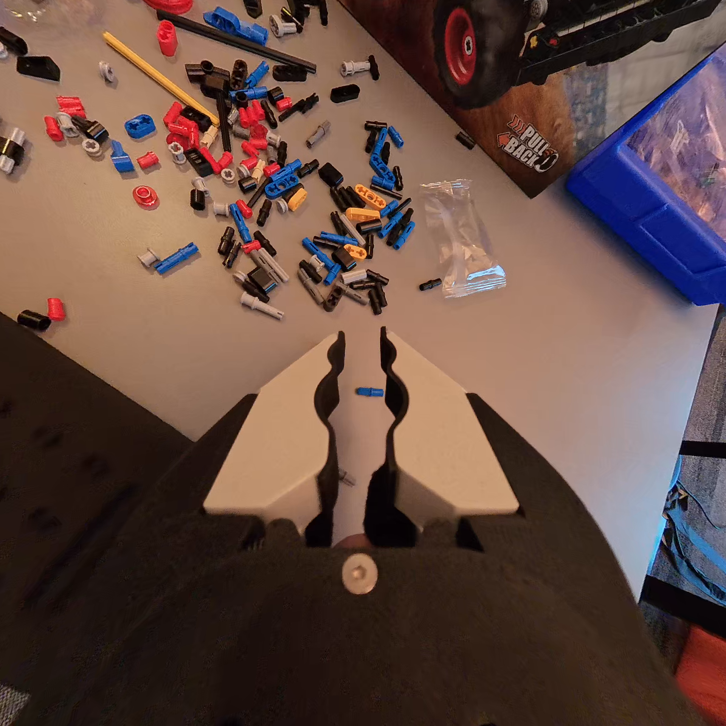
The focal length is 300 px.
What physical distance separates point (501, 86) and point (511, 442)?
10.15 inches

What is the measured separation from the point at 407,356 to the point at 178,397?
12.2cm

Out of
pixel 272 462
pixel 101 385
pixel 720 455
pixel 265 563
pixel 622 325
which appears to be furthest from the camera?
pixel 720 455

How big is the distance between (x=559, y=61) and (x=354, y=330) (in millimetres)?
206

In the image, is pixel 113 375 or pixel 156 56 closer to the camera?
pixel 113 375

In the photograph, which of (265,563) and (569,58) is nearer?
(265,563)

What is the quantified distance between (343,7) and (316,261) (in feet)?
0.700

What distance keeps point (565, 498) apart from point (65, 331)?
0.209 m

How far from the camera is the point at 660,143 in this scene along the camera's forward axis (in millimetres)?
257

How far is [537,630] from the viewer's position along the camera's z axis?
0.044m

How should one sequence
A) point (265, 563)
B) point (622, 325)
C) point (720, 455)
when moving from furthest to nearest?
1. point (720, 455)
2. point (622, 325)
3. point (265, 563)

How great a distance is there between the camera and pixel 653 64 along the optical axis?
167mm

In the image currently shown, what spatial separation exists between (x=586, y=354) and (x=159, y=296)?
305mm

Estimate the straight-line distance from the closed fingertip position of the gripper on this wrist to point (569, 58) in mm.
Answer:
211

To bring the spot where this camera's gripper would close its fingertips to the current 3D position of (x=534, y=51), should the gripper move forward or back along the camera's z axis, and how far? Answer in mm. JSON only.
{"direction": "forward", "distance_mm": 37}

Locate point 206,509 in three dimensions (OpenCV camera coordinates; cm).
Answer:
(-3.2, 3.0, 6.2)

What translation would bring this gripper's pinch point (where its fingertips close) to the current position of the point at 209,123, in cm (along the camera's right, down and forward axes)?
(-9.2, -12.8, 2.9)

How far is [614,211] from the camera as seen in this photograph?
10.06 inches

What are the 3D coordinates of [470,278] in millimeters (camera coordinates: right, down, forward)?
(73, -58, 208)

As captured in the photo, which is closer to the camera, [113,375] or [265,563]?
[265,563]

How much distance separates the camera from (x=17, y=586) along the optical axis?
114 mm

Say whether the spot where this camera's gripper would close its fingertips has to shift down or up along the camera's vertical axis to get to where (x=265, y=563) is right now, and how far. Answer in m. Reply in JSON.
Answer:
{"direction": "down", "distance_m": 0.048}

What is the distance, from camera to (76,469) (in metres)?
0.126

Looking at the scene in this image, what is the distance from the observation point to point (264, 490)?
66 millimetres

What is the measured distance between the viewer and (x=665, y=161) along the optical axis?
26.2cm

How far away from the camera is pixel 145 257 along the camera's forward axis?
0.515 feet

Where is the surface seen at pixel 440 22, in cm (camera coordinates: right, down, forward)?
(5.2, -22.9, 20.5)
